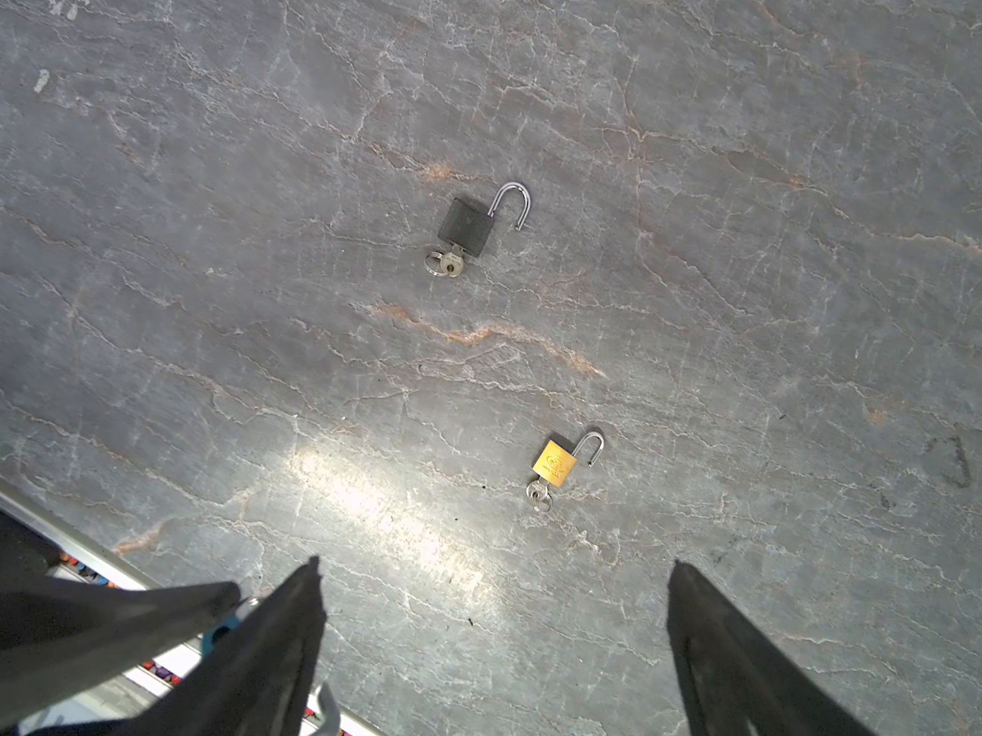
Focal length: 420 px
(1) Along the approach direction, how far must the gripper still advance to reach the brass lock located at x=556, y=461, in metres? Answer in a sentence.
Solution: The remaining forward travel before the fingers are even with the brass lock located at x=556, y=461 is 0.174 m.
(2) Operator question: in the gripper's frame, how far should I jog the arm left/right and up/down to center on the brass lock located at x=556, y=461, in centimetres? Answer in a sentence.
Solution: To center the brass lock located at x=556, y=461 on the tool axis, the gripper moves 4.8 cm right and 11.6 cm down.
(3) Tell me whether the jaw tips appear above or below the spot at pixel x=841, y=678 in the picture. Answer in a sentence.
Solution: In the picture, the jaw tips are above the spot at pixel x=841, y=678.
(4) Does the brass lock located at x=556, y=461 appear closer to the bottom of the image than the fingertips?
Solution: No.
